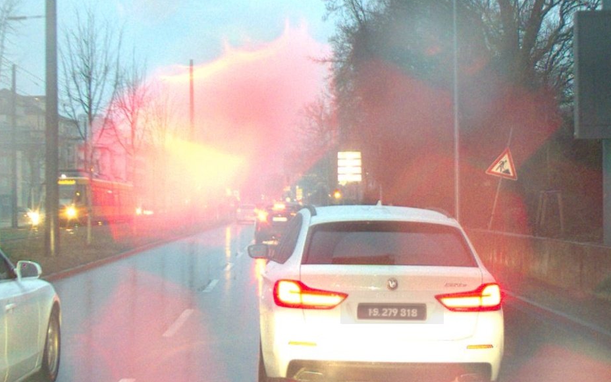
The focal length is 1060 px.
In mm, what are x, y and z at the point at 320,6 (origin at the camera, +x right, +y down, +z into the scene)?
(224, -2768, 16800)

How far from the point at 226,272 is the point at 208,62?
10028mm

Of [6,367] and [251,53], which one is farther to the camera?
[251,53]

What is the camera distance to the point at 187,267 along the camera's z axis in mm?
6959

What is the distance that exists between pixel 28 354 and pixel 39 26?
32.2 feet

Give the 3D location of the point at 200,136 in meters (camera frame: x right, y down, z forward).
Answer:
(-1.68, -0.83, 16.96)

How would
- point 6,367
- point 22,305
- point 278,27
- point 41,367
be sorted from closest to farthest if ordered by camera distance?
1. point 6,367
2. point 22,305
3. point 41,367
4. point 278,27

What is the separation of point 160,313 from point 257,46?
9.91 metres

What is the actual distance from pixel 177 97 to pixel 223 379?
34.1ft

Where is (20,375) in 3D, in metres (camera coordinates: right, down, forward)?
(-2.01, 1.24, 7.41)

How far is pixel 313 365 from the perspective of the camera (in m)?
7.05

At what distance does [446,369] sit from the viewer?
278 inches

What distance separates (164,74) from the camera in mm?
16829

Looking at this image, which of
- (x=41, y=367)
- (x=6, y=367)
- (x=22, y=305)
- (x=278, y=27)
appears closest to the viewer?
(x=6, y=367)

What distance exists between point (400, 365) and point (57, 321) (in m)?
2.92

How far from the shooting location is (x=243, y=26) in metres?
16.8

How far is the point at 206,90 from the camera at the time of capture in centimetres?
1693

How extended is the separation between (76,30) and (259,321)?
34.8ft

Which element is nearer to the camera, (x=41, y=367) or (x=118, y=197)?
(x=41, y=367)

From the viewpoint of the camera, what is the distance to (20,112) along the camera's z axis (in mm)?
16572

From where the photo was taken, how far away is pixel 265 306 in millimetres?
7285

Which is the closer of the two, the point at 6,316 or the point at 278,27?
the point at 6,316

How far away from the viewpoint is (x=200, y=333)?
6.99 metres
